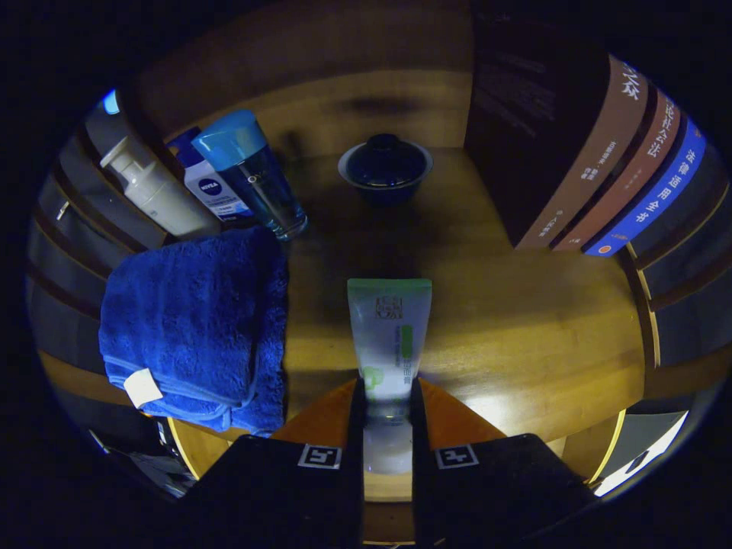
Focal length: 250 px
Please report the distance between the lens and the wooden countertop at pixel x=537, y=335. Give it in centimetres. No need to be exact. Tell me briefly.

Close to 15 cm.

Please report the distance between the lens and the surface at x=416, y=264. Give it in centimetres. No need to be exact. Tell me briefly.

Close to 20 cm.

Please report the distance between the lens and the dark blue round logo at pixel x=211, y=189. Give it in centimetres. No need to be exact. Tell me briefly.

Close to 19 cm.

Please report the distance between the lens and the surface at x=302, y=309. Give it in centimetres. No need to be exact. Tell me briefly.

Close to 19 cm.

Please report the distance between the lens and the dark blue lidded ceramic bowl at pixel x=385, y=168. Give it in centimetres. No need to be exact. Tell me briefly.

Close to 18 cm.

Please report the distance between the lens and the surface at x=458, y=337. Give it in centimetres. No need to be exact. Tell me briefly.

Close to 16 cm.

